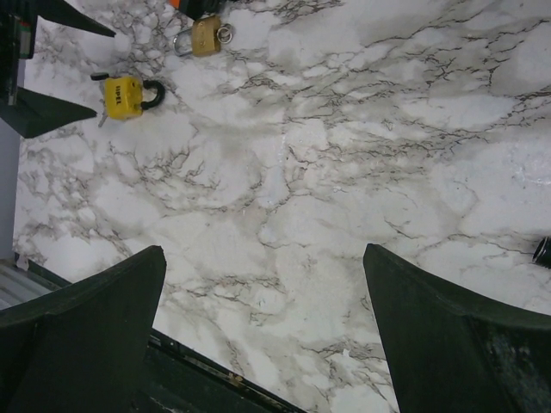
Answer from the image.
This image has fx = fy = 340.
**Question:** Tell me the distance from the camera to the small brass padlock @ (209,32).
**Answer:** Roughly 352 mm.

**Question:** Looking at the picture, what's the actual width of the small brass padlock @ (209,32)?
**Answer:** Roughly 40 mm.

